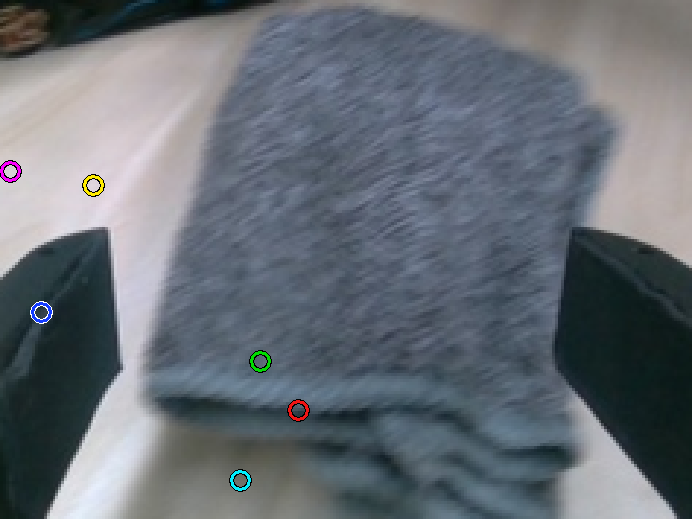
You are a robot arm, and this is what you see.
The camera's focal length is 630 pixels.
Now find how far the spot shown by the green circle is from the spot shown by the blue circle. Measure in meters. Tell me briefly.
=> approx 0.073 m
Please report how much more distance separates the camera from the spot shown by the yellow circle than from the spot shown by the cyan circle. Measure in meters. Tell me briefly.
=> 0.026 m.
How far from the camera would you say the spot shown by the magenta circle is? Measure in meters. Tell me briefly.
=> Depth: 0.166 m.
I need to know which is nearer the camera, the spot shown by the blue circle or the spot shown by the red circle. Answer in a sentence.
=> The closer one is the spot shown by the blue circle.
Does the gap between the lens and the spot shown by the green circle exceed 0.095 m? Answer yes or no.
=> yes
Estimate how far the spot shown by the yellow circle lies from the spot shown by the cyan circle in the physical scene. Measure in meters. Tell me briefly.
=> Straight line: 0.090 m.
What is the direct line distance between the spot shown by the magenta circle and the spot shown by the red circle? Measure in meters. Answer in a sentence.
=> The distance is about 0.106 m.
